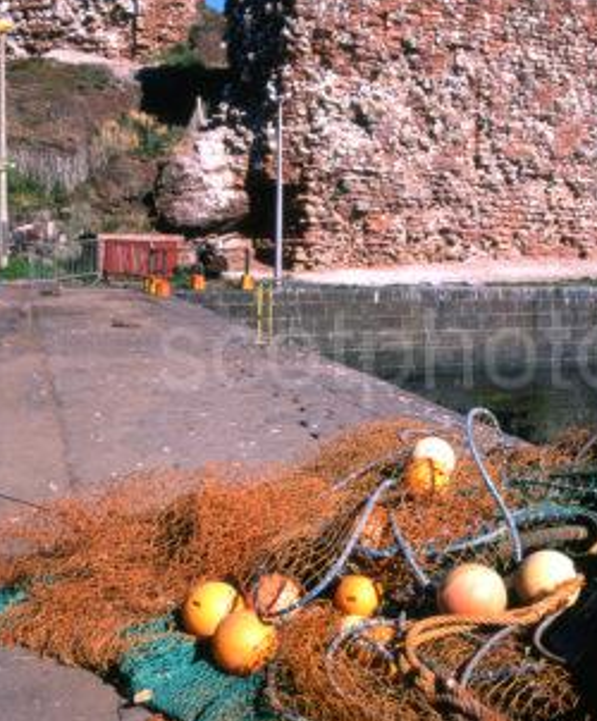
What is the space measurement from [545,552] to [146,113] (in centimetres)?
3003

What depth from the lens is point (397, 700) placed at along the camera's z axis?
307 centimetres

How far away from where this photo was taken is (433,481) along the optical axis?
4.26 metres

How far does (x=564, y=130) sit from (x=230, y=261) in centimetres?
1160

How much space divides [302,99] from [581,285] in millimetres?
8348

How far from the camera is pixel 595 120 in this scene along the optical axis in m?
33.7

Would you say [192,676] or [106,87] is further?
[106,87]

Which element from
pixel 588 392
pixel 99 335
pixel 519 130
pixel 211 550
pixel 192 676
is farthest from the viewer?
pixel 519 130

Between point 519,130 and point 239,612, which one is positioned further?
point 519,130

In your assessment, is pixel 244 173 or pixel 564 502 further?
pixel 244 173

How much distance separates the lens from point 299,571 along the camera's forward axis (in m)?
3.87

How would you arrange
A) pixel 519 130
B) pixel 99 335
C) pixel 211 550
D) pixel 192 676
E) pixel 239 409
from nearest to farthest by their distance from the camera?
1. pixel 192 676
2. pixel 211 550
3. pixel 239 409
4. pixel 99 335
5. pixel 519 130

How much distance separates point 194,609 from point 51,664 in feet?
1.71

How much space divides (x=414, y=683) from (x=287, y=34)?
26913 millimetres

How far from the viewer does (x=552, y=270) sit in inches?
1248

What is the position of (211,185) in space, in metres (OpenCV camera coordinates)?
(-2.05, -4.18, 27.95)

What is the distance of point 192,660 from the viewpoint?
12.1ft

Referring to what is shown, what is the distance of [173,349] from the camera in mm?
12921

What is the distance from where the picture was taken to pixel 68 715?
3526 millimetres

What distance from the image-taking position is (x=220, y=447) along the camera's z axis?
7.59 metres

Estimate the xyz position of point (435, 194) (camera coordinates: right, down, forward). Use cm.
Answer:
(365, -440, 3066)

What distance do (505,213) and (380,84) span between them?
5244 mm

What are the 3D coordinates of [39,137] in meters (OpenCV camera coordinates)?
(-6.61, -5.73, 30.55)
